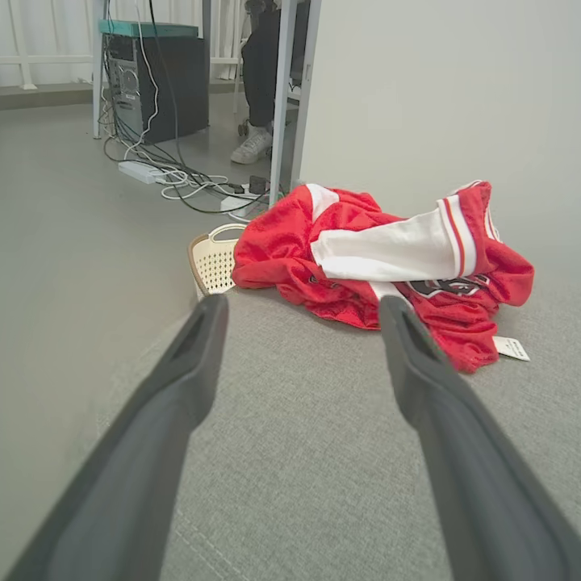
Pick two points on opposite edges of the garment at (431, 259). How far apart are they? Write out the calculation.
Physical size ≈ 24.1 cm
Edges: (278, 202), (527, 296)
Apparent size = √((527 - 278)² + (296 - 202)²) = 266 px
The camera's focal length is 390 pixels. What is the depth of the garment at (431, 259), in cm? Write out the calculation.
Distance = focal length × physical size / apparent size = 390 × 24.1 / 266 = 35.3 cm
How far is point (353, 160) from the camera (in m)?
0.951
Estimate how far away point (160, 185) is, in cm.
163.7
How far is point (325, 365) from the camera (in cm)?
31.0
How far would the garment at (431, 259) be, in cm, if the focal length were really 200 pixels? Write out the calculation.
Distance = focal length × physical size / apparent size = 200 × 24.1 / 266 = 18.1 cm
